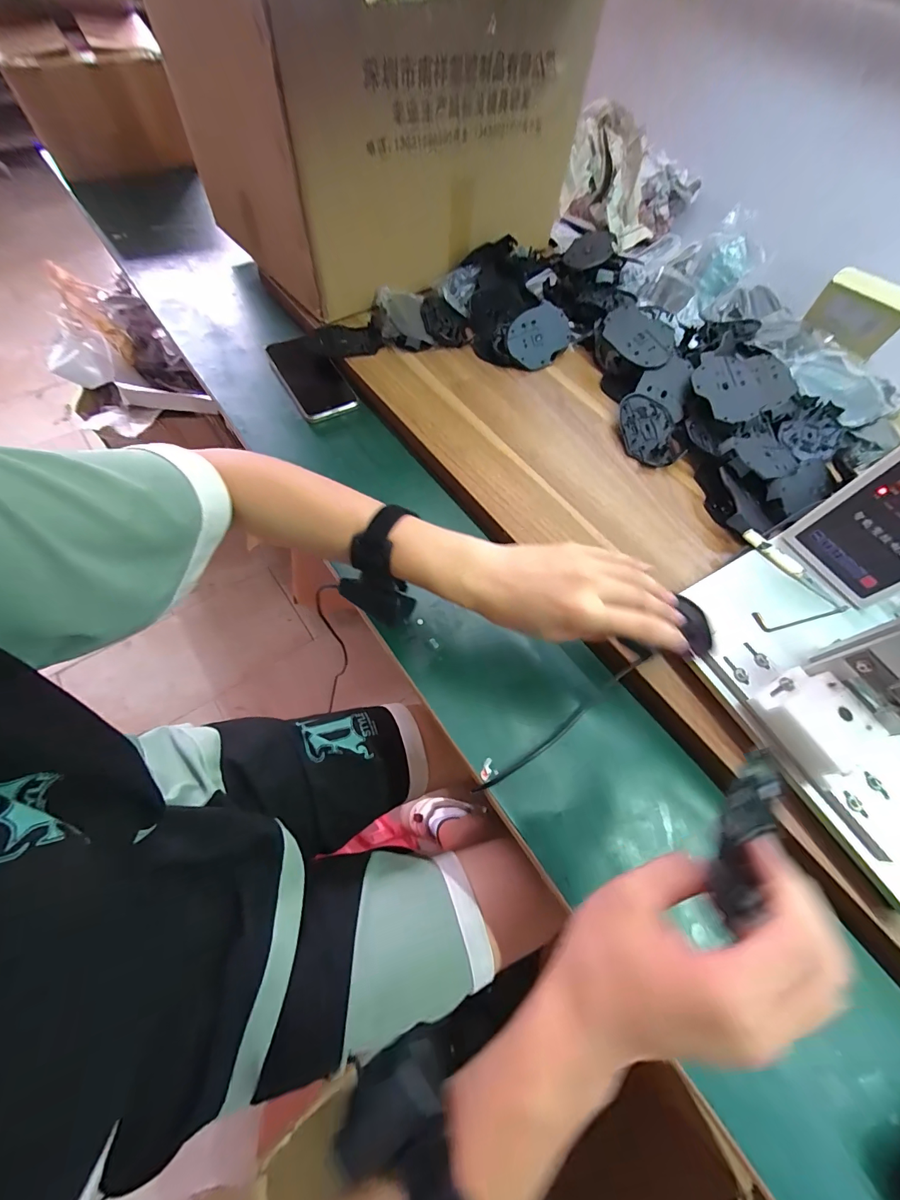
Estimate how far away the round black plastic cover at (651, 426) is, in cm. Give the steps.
Edges: (648, 396), (648, 467)
Real span across the line of sight: about 9.6 cm
Apparent span = 467 - 396 = 71 px
Focal length: about 410 px
Distance = focal length * real span / apparent span = 410 * 9.6 / 71 = 55.4 cm
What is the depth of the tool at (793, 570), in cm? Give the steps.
Edges: (745, 531), (843, 610)
Real span across the line of sight: about 13.6 cm
Apparent span = sqrt((843 - 745)^2 + (610 - 531)^2) = 126 px
Distance = focal length * real span / apparent span = 410 * 13.6 / 126 = 44.3 cm
